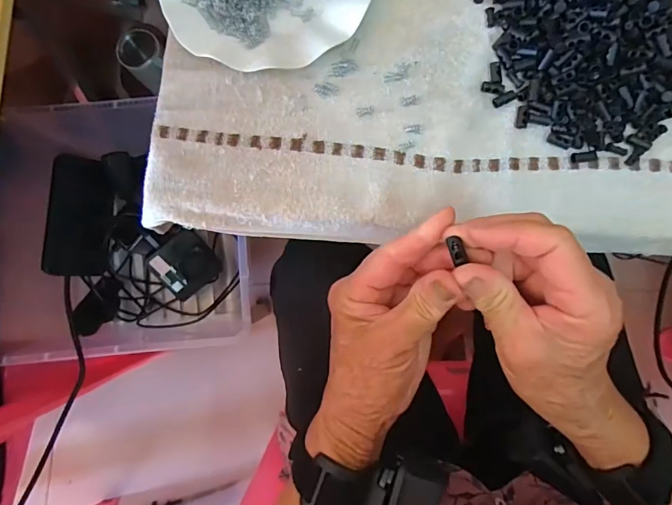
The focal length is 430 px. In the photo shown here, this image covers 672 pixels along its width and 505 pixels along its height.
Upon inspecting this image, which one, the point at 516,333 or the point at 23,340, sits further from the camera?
the point at 23,340

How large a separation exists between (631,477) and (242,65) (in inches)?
15.27

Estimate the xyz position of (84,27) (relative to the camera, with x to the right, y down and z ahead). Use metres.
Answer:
(-0.461, -0.414, 0.756)

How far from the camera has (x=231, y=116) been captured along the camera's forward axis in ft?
1.160

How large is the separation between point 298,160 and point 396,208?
0.298ft

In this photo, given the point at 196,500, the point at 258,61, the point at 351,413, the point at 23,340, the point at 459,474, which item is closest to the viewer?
the point at 351,413

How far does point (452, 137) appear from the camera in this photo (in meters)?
0.350

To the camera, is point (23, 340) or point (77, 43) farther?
point (77, 43)

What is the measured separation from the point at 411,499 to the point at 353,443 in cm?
4.8

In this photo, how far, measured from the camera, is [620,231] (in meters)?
0.356

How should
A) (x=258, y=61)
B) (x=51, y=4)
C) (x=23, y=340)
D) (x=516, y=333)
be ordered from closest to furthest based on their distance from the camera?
(x=516, y=333) < (x=258, y=61) < (x=23, y=340) < (x=51, y=4)

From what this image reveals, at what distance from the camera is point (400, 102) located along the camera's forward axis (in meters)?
0.353

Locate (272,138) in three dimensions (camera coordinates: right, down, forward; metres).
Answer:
(-0.053, -0.098, 0.353)

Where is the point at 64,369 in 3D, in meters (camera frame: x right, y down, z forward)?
(-0.348, 0.145, 0.580)

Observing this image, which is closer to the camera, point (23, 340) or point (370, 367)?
point (370, 367)

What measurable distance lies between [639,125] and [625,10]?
0.094m

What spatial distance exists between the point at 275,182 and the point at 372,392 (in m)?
0.180

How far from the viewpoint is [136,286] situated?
639 millimetres

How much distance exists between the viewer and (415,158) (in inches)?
13.82

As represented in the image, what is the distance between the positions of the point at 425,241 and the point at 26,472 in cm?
88.8

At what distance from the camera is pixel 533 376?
23.9 cm

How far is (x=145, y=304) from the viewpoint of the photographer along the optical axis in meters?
0.625

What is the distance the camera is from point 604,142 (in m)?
0.345
